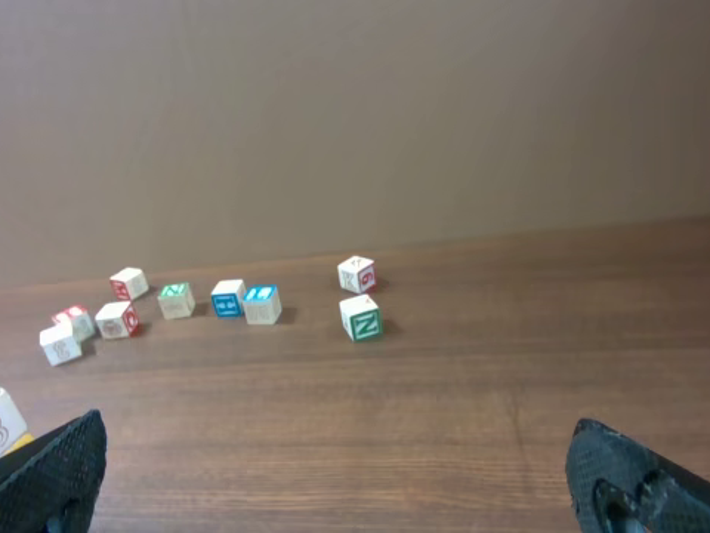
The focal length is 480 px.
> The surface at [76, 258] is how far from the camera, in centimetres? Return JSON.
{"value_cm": 68.2}
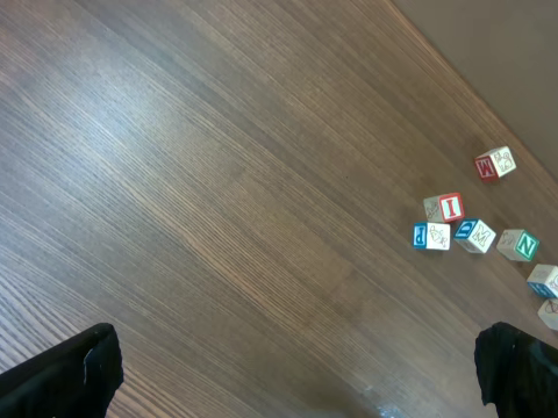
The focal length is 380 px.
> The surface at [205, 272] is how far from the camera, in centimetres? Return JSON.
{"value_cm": 39.5}
